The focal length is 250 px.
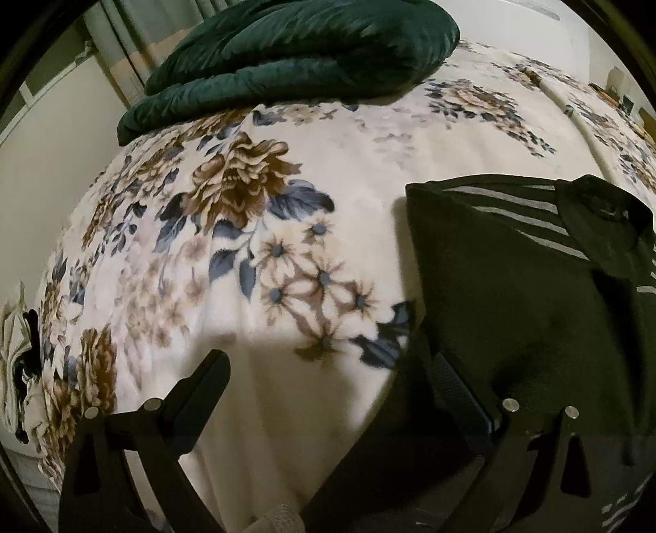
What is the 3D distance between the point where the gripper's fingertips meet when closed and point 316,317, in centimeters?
2.1

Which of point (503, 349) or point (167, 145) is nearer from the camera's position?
point (503, 349)

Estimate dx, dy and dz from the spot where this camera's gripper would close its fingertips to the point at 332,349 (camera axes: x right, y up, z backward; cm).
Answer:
(0.2, -0.6, -0.5)

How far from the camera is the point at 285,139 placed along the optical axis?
0.795 ft

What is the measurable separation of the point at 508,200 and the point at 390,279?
0.113 m

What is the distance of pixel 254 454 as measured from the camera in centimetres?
11.1

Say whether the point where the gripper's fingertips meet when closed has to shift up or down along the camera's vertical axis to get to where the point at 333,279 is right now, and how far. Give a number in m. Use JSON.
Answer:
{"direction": "up", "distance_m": 0.034}

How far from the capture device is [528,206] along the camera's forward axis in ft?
0.456

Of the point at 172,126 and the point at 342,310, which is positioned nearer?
the point at 342,310

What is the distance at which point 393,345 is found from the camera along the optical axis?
5.13 inches

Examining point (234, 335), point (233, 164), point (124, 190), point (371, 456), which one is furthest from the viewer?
point (124, 190)

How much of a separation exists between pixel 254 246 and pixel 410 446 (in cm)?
16.3

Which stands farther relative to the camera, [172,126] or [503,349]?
[172,126]

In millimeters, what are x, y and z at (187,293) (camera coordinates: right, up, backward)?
(-107, -12, -169)

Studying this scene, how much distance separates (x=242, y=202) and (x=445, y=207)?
162 mm

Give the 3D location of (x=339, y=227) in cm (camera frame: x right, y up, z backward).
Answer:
(0.8, 3.5, -17.2)

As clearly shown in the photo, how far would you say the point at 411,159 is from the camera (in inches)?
7.54

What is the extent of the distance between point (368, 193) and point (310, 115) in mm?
168

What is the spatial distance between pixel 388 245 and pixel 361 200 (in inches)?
1.79

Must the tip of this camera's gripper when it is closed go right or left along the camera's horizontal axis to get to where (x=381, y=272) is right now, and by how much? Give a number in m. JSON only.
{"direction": "right", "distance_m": 0.032}

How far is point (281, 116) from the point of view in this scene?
27.5 cm

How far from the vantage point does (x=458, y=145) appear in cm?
19.1

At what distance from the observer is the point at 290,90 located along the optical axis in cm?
27.1

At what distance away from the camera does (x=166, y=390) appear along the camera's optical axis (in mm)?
135

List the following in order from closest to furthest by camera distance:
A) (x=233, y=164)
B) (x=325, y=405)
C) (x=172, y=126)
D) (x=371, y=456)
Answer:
1. (x=371, y=456)
2. (x=325, y=405)
3. (x=233, y=164)
4. (x=172, y=126)

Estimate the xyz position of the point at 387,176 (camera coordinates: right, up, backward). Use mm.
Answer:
(47, 82, -187)

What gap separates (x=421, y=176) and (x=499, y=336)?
0.446 feet
